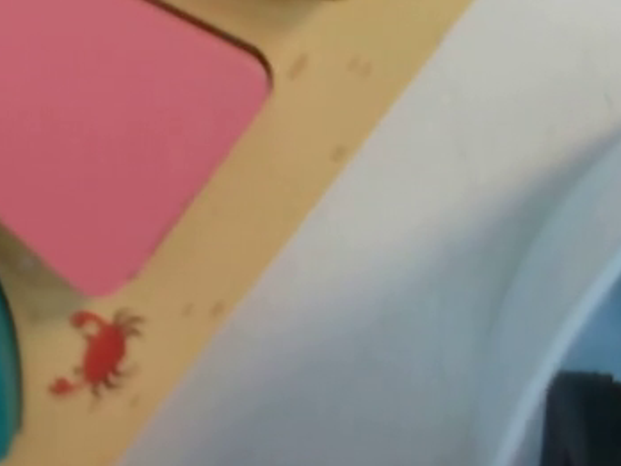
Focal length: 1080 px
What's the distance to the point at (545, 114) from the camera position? approximately 13.4 cm
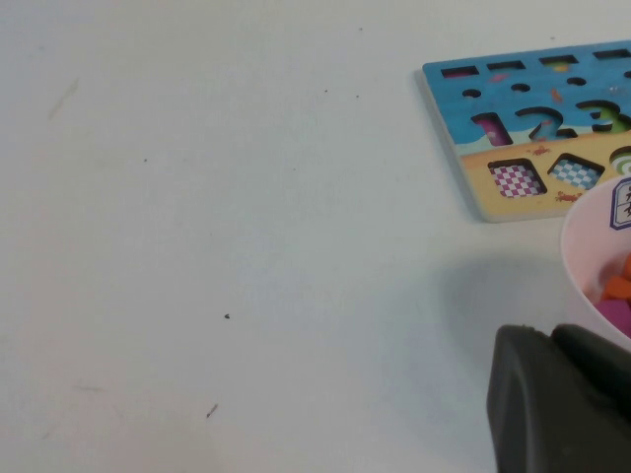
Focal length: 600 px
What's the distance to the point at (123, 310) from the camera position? approximately 30.1 cm
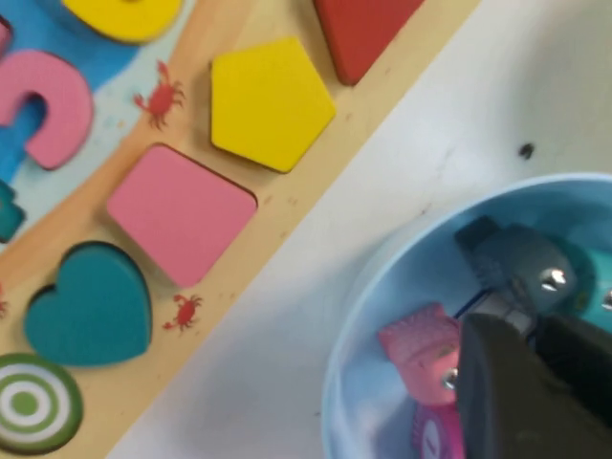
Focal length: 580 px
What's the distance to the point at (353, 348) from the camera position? approximately 18.8 cm
